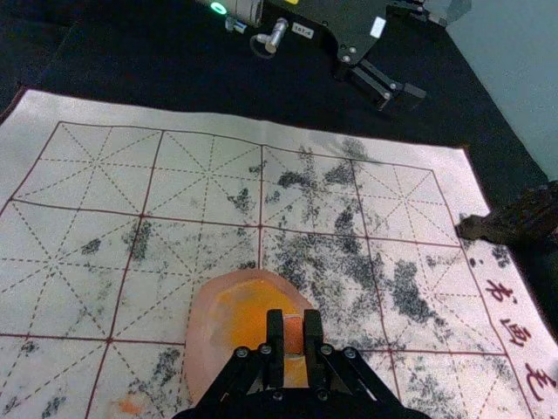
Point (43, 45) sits 0.659 meters from the camera.
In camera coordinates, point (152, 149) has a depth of 0.324 meters.
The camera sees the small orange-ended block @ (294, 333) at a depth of 0.158 meters.
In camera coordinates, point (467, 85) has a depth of 0.524 meters.
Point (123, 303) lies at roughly 0.238 meters from the camera.
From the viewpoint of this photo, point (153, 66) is 0.400 meters away.
